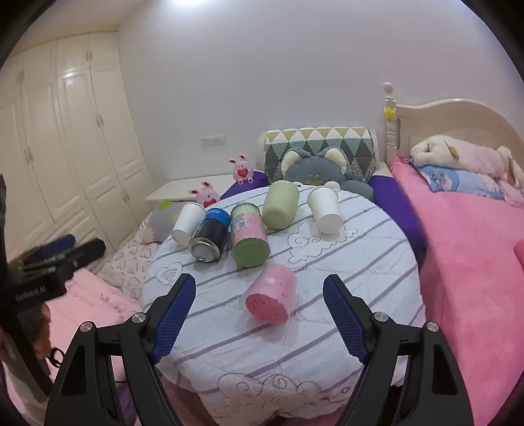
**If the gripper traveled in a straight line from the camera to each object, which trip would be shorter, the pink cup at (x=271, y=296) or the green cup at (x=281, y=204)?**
the pink cup

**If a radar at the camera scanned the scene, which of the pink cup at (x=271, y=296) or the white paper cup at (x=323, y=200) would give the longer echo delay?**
the white paper cup

